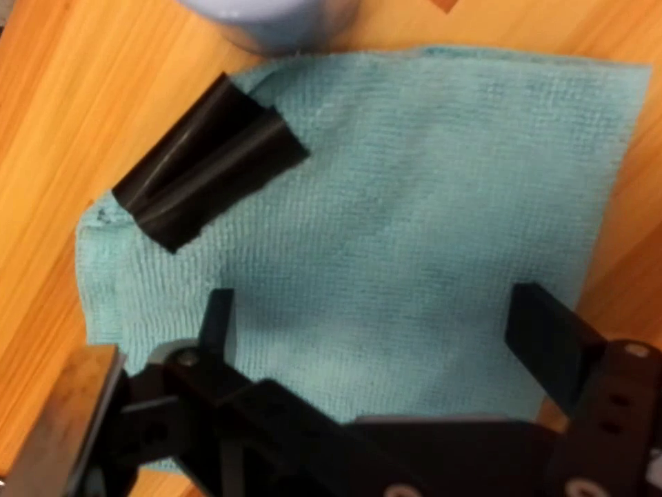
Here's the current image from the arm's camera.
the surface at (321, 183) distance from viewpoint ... 6.4 in.
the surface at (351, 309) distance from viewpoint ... 7.0 in.
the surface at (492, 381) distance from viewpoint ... 7.3 in.
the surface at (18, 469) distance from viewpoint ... 3.1 in.
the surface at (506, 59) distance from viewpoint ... 6.1 in.
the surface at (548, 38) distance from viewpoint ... 6.4 in.
